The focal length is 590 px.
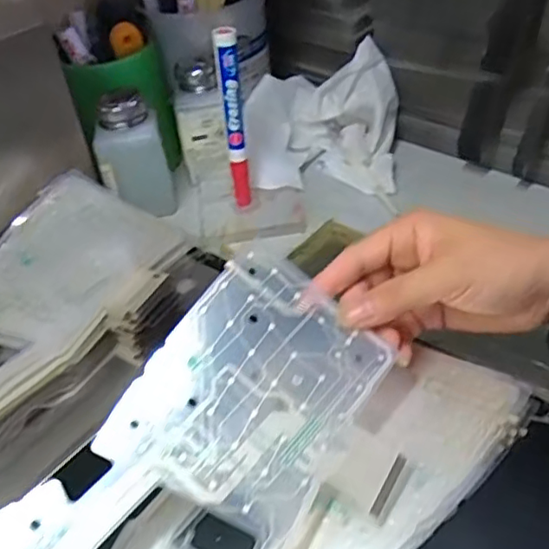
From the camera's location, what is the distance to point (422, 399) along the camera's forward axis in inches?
12.94

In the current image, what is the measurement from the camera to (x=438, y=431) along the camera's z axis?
31.4 cm

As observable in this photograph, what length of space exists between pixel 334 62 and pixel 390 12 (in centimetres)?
10.7

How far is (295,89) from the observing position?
1.849 ft

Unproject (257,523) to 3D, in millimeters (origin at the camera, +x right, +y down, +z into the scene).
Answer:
(-8, 111, 262)

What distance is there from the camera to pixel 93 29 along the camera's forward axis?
521mm

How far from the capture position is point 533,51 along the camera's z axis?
404 mm

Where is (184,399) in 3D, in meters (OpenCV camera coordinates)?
(-0.044, 0.061, 0.285)

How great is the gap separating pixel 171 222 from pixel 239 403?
0.820ft

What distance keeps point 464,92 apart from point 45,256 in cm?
35.0

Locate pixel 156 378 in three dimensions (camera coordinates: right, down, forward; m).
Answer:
(-0.058, 0.051, 0.287)

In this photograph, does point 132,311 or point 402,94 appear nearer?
point 132,311

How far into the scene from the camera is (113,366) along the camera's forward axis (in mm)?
391

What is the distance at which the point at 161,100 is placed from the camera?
521 mm

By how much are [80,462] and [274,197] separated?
29.7cm

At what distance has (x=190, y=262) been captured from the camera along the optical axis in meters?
0.459

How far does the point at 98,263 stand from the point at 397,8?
1.027 feet

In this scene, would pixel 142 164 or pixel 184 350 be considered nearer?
pixel 184 350

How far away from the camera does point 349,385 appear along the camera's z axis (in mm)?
298

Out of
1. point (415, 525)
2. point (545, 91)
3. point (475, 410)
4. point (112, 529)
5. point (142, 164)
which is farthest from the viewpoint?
point (142, 164)

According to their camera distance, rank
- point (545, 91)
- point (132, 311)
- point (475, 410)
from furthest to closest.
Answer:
point (545, 91) → point (132, 311) → point (475, 410)

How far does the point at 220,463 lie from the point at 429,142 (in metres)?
0.386

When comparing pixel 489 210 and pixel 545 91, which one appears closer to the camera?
pixel 545 91
